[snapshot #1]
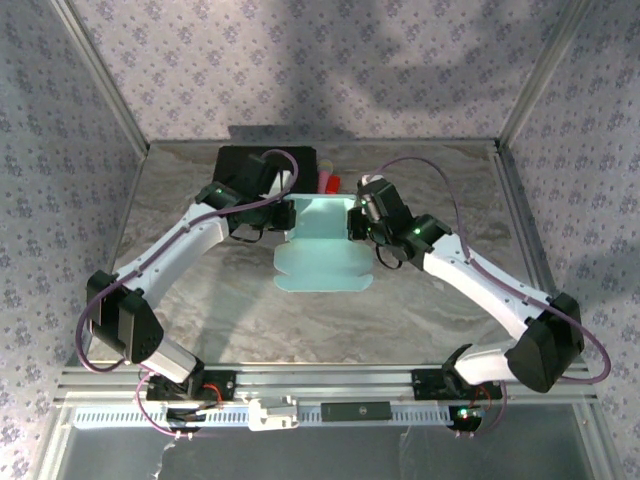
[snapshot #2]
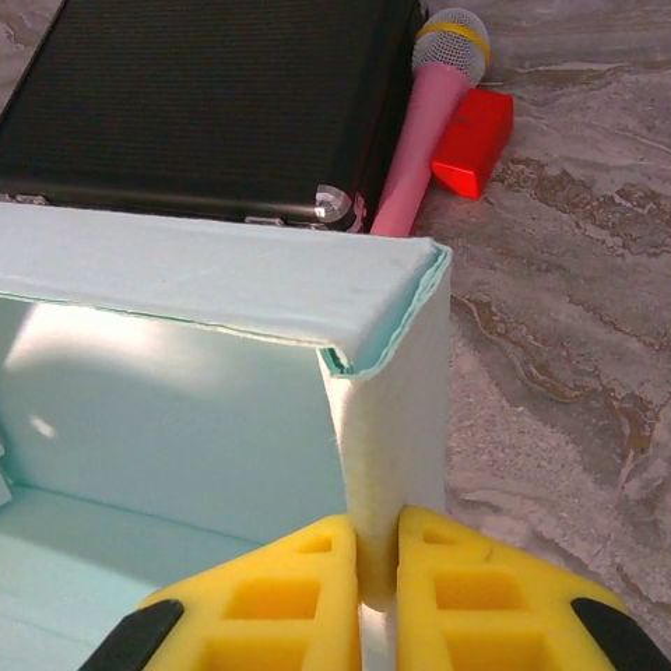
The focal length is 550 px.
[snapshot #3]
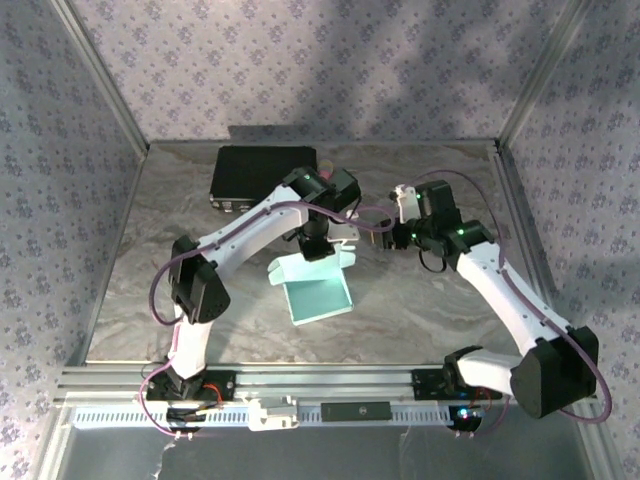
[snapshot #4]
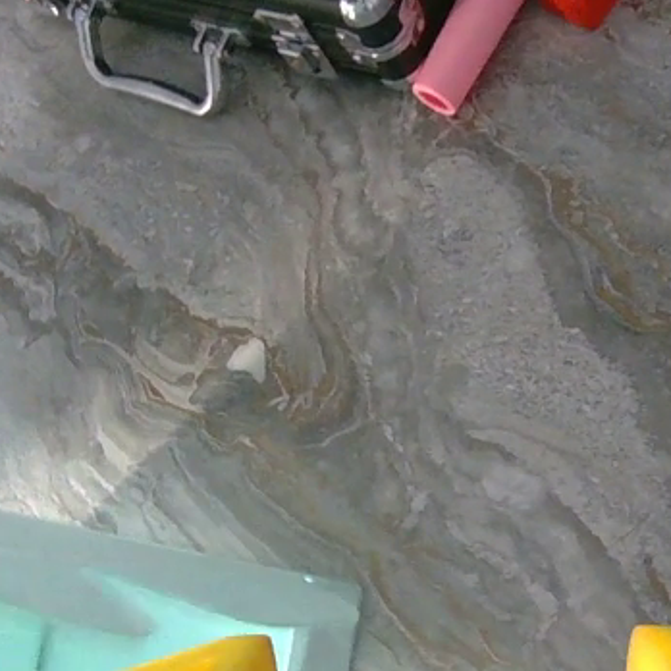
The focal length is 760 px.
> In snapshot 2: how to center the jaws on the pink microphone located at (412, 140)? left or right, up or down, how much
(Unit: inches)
1.0 inches to the right, then 1.5 inches up
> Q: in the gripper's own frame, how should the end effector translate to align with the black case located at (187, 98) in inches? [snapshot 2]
4.8 inches to the left, then 2.4 inches up
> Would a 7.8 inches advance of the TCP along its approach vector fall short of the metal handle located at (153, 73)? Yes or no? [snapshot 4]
Yes
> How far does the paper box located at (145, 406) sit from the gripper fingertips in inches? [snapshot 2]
~3.3 inches
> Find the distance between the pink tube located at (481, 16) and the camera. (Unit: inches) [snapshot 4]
~12.6 inches
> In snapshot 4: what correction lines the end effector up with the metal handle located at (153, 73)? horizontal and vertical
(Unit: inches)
6.2 inches to the left, then 2.0 inches up
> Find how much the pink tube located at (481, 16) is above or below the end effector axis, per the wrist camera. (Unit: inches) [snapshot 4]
3.0 inches up
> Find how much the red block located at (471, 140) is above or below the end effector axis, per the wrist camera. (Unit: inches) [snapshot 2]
1.5 inches up
